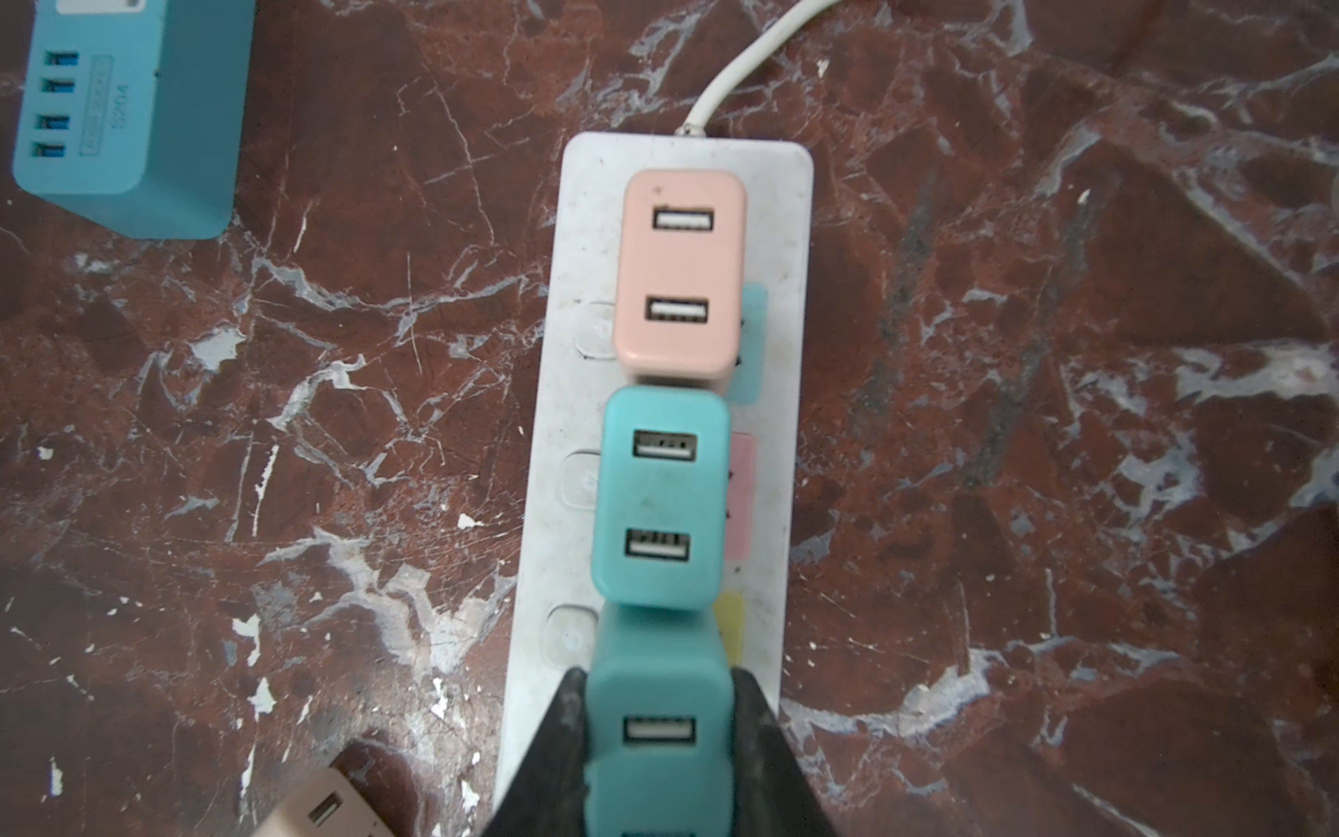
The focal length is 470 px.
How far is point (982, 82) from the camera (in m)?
0.173
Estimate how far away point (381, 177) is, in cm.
18.5
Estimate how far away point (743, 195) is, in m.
0.097
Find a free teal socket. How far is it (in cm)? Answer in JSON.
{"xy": [657, 553], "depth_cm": 9.2}
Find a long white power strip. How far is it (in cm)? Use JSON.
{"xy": [560, 602], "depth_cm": 13.7}
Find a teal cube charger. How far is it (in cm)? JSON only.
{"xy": [127, 141], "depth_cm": 15.9}
